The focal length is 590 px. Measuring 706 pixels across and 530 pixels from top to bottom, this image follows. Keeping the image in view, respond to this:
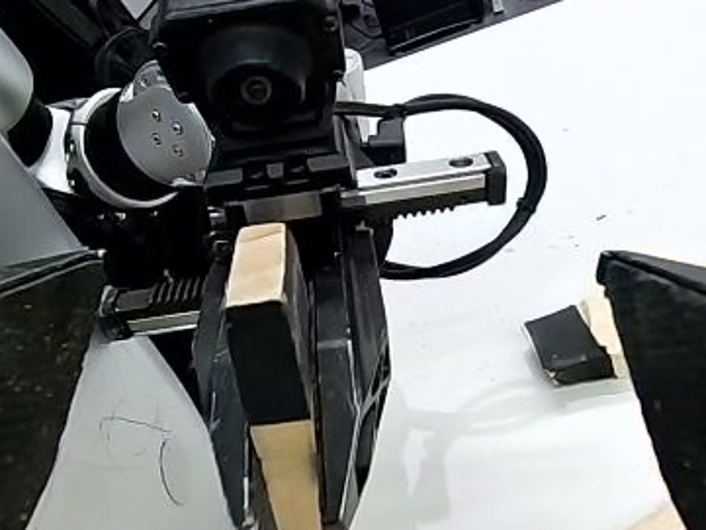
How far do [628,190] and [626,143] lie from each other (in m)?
0.051

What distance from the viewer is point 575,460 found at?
0.829ft

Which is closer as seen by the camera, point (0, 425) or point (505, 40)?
point (0, 425)

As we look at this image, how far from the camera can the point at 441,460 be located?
0.904ft

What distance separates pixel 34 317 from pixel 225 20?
9.4cm

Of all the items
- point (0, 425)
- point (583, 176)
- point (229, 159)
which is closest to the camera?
point (0, 425)

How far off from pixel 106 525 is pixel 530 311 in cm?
23.0

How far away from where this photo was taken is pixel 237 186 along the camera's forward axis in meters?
0.161

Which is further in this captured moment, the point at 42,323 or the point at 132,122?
the point at 132,122

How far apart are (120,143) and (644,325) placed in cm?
27.8

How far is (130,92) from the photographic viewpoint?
0.973 feet

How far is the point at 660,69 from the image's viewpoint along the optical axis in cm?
44.8

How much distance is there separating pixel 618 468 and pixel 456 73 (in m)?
0.421

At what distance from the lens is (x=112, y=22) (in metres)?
0.702

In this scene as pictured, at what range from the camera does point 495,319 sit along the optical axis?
0.325m

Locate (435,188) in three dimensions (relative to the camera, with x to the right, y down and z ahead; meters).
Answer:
(0.024, -0.022, 0.171)

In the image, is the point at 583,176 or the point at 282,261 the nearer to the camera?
the point at 282,261

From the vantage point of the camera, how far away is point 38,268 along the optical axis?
3.37 inches

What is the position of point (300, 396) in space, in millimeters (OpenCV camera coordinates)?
(-9, 23, 107)

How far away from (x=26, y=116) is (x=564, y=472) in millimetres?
317

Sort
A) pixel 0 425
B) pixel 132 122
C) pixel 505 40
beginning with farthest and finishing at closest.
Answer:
1. pixel 505 40
2. pixel 132 122
3. pixel 0 425

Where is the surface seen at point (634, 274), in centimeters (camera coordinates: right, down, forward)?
(4.3, 0.1, 9.0)

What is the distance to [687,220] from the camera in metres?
0.328
